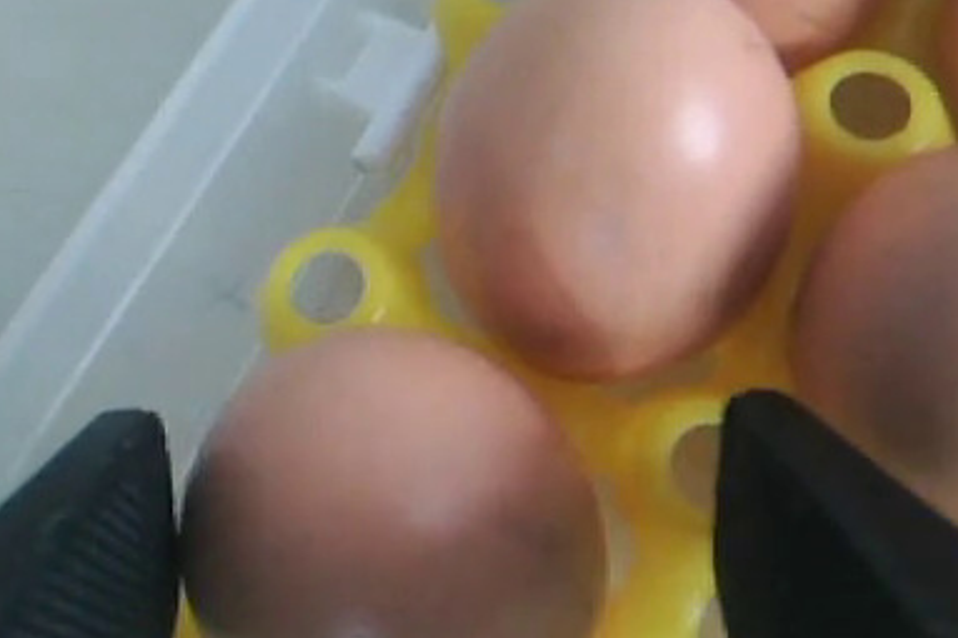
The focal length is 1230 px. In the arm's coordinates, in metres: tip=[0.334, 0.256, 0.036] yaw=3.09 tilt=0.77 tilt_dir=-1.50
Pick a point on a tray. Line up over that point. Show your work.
Tray: at (318, 286)
Spot straight below the gripper: (441, 495)
Error right in the picture ≈ -0.019 m
Error up in the picture ≈ 0.030 m
Picture right, in the arm's axes = (cos(yaw), sin(yaw)) = (cos(3.09), sin(3.09)) = (-0.999, 0.052)
Picture up, in the arm's axes = (-sin(yaw), cos(yaw)) = (-0.052, -0.999)
Move = error right · picture right + error up · picture up = -0.019 · (-0.999, 0.052) + 0.030 · (-0.052, -0.999) = (0.017, -0.031) m
New position = tip + move = (0.334, 0.256) + (0.017, -0.031) = (0.351, 0.225) m
Length of the move = √(0.017² + (-0.031)²) = 0.035 m
Already lined up (within 0.02 m)? 0.035 ≥ 0.02, so no
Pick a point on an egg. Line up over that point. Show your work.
Egg: at (393, 546)
Spot straight below the gripper: (441, 495)
Error right in the picture ≈ -0.004 m
Error up in the picture ≈ -0.005 m
Picture right, in the arm's axes = (cos(yaw), sin(yaw)) = (cos(3.09), sin(3.09)) = (-0.999, 0.052)
Picture up, in the arm's axes = (-sin(yaw), cos(yaw)) = (-0.052, -0.999)
Move = error right · picture right + error up · picture up = -0.004 · (-0.999, 0.052) + (-0.005) · (-0.052, -0.999) = (0.004, 0.005) m
New position = tip + move = (0.334, 0.256) + (0.004, 0.005) = (0.338, 0.261) m
Length of the move = √(0.004² + 0.005²) = 0.006 m
Already lined up (within 0.02 m)? 0.006 < 0.02, so yes
